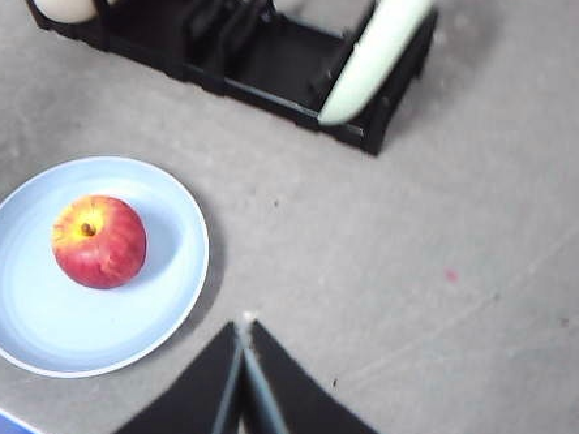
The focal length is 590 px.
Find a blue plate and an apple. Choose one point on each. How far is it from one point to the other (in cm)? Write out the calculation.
Blue plate: at (78, 331), depth ≈ 47.5 cm
Apple: at (99, 240), depth ≈ 44.0 cm
Offset across the image ≈ 7.9 cm
Depth offset = 47.5 − 44.0 = 3.5 cm
Straight-line distance = √(offset across the image² + depth offset²) = √(7.9² + 3.5²) = 8.6 cm
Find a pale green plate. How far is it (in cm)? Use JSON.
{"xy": [394, 12], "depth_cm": 38.7}
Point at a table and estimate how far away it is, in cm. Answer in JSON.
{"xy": [494, 237], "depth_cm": 49.6}
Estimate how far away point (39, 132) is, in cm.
58.0
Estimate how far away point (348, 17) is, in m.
0.623
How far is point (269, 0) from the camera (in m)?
0.583
